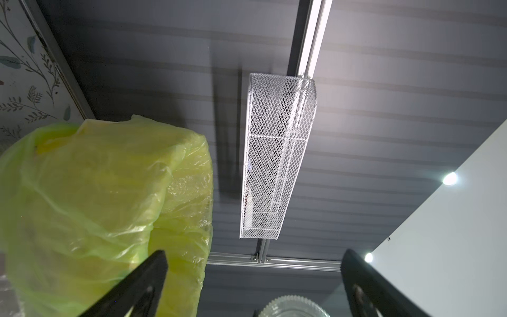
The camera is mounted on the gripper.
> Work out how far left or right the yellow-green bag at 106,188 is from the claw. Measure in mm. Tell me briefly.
Roughly 104mm left for the yellow-green bag at 106,188.
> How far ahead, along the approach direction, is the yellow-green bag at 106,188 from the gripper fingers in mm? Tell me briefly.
41mm ahead.
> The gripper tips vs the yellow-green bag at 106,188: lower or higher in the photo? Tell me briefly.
The gripper tips are lower in the photo.
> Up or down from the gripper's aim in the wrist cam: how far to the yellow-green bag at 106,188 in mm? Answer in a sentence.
You need 13mm up.
